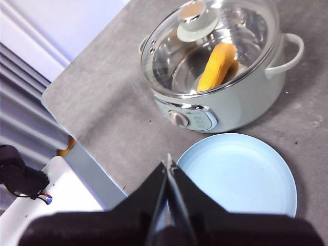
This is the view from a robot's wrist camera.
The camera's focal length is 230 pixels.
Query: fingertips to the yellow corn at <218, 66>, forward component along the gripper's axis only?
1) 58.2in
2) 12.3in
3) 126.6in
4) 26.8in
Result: 2) 12.3in
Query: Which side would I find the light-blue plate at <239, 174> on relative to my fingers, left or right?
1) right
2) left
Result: 1) right
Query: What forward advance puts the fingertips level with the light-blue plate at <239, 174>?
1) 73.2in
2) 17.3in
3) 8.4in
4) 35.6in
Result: 3) 8.4in
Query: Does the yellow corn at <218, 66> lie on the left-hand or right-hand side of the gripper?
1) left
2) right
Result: 2) right
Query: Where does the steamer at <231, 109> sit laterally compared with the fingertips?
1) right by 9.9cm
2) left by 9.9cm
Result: 1) right by 9.9cm
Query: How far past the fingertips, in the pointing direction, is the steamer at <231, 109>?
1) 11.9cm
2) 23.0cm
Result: 2) 23.0cm
